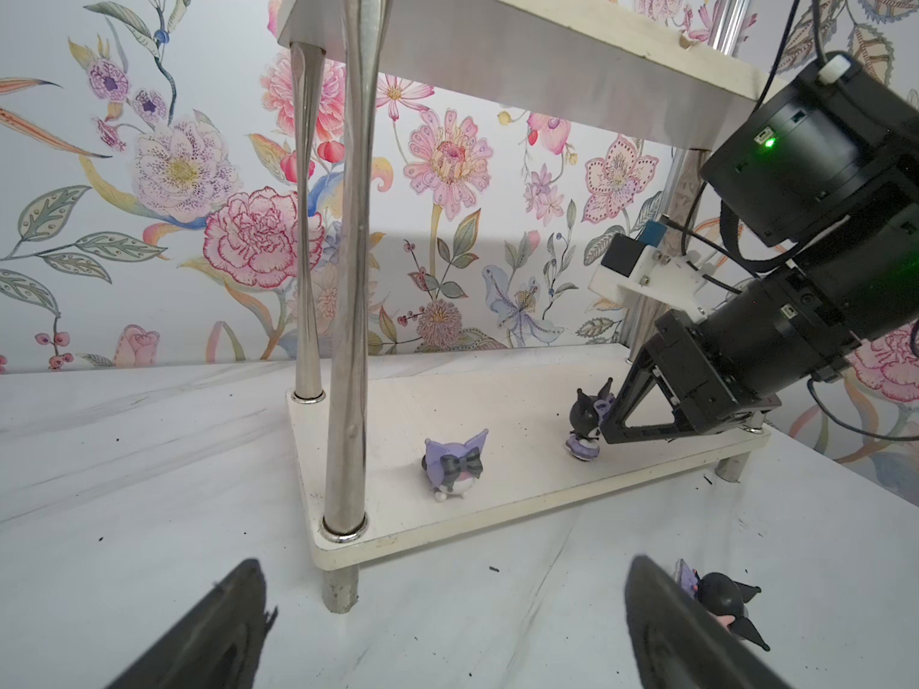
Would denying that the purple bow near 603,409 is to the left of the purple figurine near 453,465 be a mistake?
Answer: No.
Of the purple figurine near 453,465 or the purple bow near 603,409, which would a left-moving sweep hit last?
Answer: The purple figurine.
